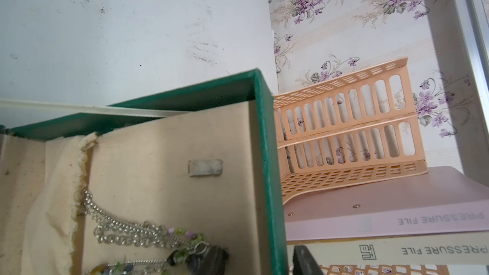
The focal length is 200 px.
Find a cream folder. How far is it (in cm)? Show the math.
Location: (429, 250)
Opposite edges: (417, 236), (417, 264)
Span in the image = 264 − 236 = 28 px
True span ≈ 2.3 cm
Distance = focal length × true span / span in the image = 200 × 2.3 / 28 = 16.4 cm
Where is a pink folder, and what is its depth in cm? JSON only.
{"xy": [399, 212], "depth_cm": 18.3}
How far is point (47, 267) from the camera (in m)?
0.115
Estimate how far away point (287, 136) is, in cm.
49.7
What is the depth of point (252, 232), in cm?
8.7
